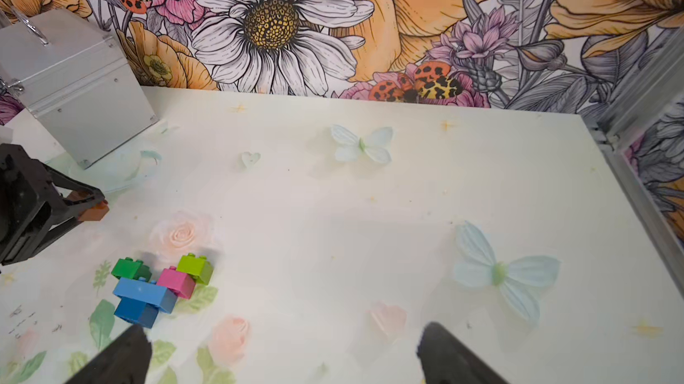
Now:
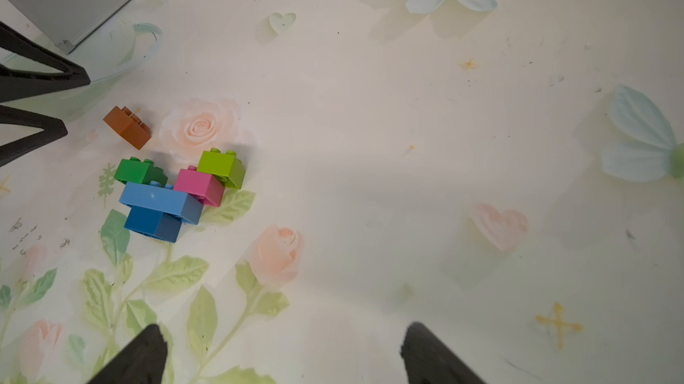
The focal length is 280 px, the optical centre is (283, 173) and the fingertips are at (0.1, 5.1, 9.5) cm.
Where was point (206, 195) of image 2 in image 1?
[181, 289]
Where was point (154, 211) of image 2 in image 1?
[139, 302]
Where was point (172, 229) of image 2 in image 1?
[151, 317]
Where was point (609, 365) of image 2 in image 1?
out of view
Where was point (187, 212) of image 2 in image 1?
[164, 303]
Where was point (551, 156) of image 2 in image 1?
[421, 267]
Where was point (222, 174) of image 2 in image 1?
[194, 273]
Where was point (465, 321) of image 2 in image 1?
out of view
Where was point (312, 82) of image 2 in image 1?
[267, 204]
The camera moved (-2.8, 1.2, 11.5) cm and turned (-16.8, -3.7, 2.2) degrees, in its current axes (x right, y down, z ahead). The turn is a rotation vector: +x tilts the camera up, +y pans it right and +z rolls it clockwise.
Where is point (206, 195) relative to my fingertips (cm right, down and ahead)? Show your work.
Same point in image 1: (181, 289)
Lens distortion: small
With the camera's turn undone = (181, 289) rotated by (16.8, 3.7, -2.2) degrees = (210, 203)
Disparity in y = 203 − 195 = 8 px, too small to triangulate
Estimated depth ≈ 24.3 cm
Right of the camera = (x − centre x) × depth / focal length = (206 − 283) × 24.3 / 280 = -6.7 cm
Down from the camera = (y − centre y) × depth / focal length = (195 − 173) × 24.3 / 280 = 1.9 cm
Offset = (right, down, depth) − fingertips = (-6.7, 1.9, 24.3) − (0.1, 5.1, 9.5) = (-6.8, -3.2, 14.8) cm
Between the fingers? no
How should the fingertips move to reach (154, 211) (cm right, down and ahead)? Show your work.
Same point in image 1: (139, 302)
Lens distortion: small, but non-square pixels can throw off triangulation
Estimated depth ≈ 24.3 cm
Right of the camera ≈ -11.2 cm
Down from the camera ≈ 3.1 cm
Offset = (right, down, depth) − fingertips = (-11.2, 3.1, 24.3) − (0.1, 5.1, 9.5) = (-11.3, -2.0, 14.8) cm
Between the fingers? no
